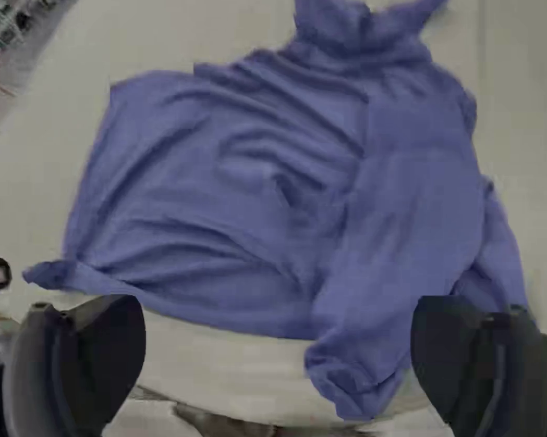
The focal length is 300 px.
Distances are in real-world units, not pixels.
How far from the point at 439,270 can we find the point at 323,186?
0.122m

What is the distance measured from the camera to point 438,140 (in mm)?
227

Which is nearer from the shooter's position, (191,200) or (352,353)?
(352,353)

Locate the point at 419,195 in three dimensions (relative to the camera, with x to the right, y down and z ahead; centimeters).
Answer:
(12.0, -1.5, 22.6)

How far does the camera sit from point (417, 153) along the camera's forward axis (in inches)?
9.12

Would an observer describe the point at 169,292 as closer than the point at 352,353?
No

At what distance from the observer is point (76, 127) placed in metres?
0.486

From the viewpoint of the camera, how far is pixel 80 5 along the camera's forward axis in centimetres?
93.3

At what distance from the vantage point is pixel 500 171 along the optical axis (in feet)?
0.682

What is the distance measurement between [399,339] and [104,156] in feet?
1.471

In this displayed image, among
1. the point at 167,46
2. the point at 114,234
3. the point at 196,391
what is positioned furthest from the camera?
the point at 167,46

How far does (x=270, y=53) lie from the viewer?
1.040ft

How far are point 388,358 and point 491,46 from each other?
1.084 ft

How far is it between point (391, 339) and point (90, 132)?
21.39 inches

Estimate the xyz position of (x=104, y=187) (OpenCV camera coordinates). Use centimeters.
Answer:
(-23.9, -3.6, 37.5)

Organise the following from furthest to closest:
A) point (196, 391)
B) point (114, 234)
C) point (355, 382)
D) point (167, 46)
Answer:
1. point (167, 46)
2. point (114, 234)
3. point (196, 391)
4. point (355, 382)

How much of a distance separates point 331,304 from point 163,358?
0.183m

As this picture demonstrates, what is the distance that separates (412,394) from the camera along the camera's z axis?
0.196 metres

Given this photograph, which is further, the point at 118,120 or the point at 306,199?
the point at 118,120

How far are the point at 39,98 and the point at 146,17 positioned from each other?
46.1 cm

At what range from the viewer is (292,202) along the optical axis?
0.267m

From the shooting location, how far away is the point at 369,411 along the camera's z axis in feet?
0.634

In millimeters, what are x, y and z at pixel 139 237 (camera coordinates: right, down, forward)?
(-156, 27, 326)
